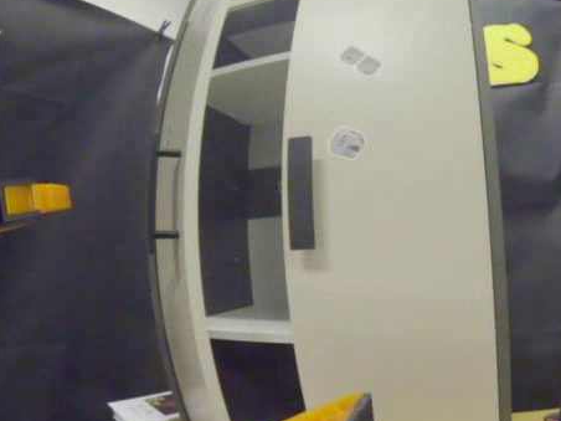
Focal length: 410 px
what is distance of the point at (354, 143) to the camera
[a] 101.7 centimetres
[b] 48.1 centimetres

[b] 48.1 centimetres

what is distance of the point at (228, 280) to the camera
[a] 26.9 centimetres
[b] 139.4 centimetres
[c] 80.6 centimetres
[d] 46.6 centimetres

[c] 80.6 centimetres

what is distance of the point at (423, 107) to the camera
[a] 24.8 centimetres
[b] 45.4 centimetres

[b] 45.4 centimetres

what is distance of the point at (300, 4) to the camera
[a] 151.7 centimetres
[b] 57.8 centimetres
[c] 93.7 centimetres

[b] 57.8 centimetres

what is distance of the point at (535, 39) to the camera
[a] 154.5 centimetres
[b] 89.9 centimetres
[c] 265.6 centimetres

[b] 89.9 centimetres

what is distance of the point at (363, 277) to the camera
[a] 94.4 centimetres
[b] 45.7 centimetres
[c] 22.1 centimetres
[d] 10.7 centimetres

[b] 45.7 centimetres

